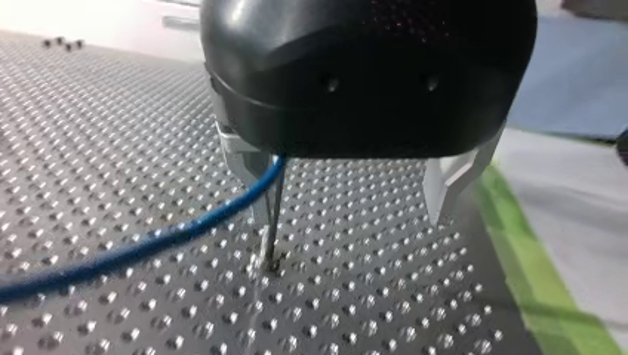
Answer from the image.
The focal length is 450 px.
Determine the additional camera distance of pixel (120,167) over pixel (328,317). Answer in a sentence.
Relative to the camera, pixel (120,167) is deeper than pixel (328,317) by 0.107 m.
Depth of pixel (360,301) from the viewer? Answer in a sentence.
Pixel (360,301) sits 0.249 m from the camera.
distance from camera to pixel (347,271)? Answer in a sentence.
The range from the camera to pixel (347,271) is 0.272 m.
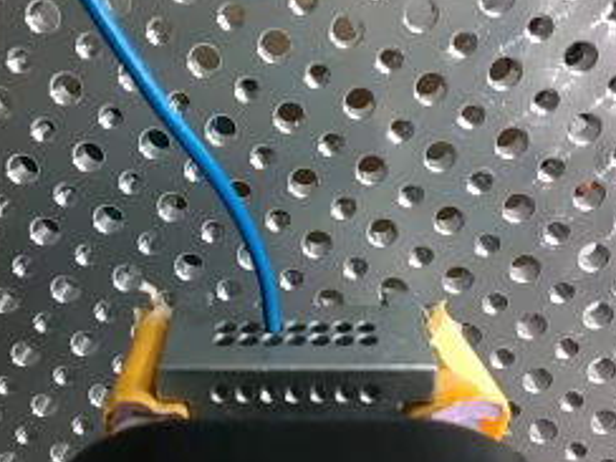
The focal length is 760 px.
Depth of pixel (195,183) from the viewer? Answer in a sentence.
Pixel (195,183) sits 0.223 m from the camera.
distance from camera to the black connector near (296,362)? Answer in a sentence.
The range from the camera to the black connector near (296,362) is 0.111 m.
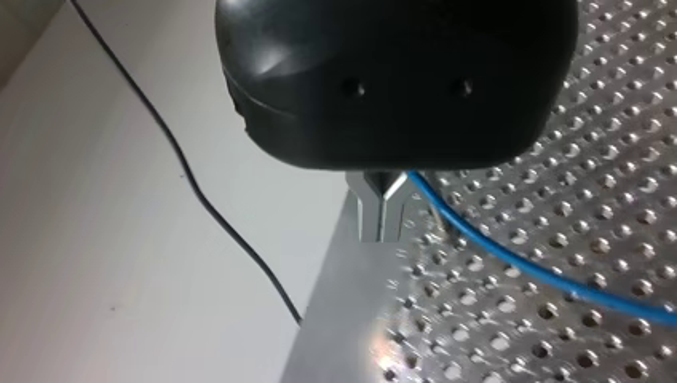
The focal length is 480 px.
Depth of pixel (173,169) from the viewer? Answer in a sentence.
Pixel (173,169) sits 1.373 m from the camera.
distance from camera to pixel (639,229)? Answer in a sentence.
The range from the camera to pixel (639,229) is 0.251 m.
